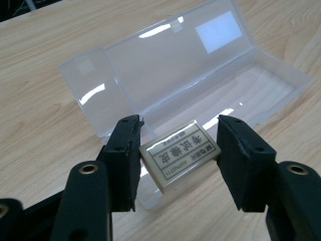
(1) Between the small cream-coloured eraser @ [179, 153] and the point at [202, 147], how far is it?
Solution: 1.1 cm
(2) Work out how far the point at [202, 147] is from the camera's viewpoint.
Solution: 9.3 cm
(3) Give me the difference in range between the point at [14, 93] and the small cream-coloured eraser @ [179, 153], the first being farther.
Solution: 17.0 cm
(4) What's the z-distance of the point at [71, 155] from the camera?
Solution: 20.9 cm
(5) the depth at the point at [238, 63]?
Solution: 26.2 cm
(6) please estimate depth for the point at [145, 230]
Solution: 16.9 cm
